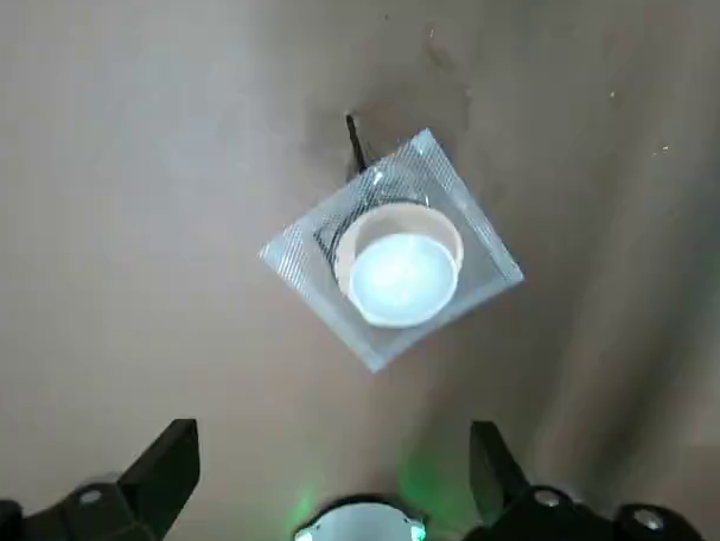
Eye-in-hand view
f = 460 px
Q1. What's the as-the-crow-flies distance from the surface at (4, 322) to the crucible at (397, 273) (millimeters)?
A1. Around 391mm, point to point.

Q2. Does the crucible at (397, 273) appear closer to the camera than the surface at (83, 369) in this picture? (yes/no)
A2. Yes.

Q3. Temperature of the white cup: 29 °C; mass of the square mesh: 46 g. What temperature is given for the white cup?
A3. 29 °C

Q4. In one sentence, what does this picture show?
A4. It shows a white cup-like container on a square metal-looking mesh, seen from above between the black jaws of a gripper.

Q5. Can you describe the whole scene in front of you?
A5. I see a white, round cup-like container resting on a square of silvery mesh, with a thin black piece sticking out behind it. The surface below is a plain greyish-beige with some shadows and small specks. Two black gripper jaws show at the bottom edge, with a pale rounded part and green light between them.

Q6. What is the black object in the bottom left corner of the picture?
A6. One of the gripper's jaws

